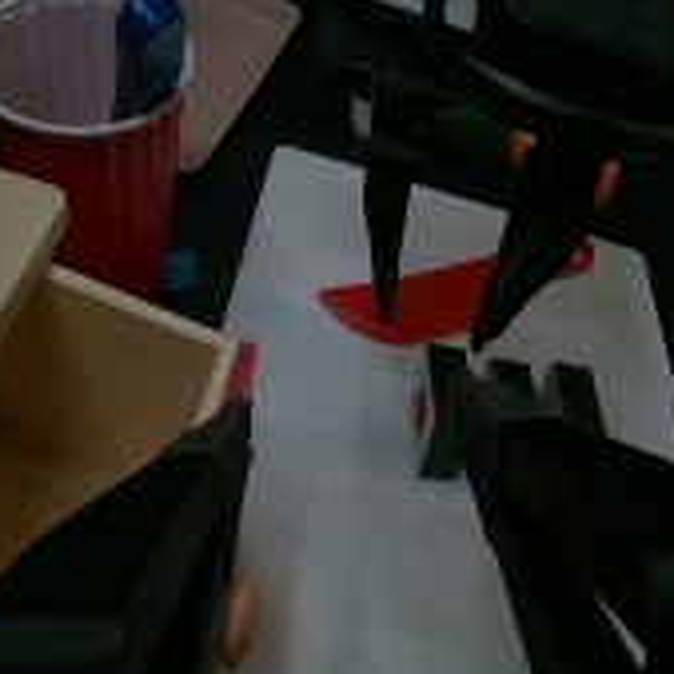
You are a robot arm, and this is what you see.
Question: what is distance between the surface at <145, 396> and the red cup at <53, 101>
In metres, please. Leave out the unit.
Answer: 0.150

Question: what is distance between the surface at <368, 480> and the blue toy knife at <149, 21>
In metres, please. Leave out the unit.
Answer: 0.181

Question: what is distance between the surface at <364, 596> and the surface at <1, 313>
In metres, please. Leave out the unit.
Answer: 0.169

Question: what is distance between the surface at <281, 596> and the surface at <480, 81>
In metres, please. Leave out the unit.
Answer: 0.177

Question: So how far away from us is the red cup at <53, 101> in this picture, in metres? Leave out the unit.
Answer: 0.313

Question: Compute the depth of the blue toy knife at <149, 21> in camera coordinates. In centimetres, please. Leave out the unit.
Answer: 21.2

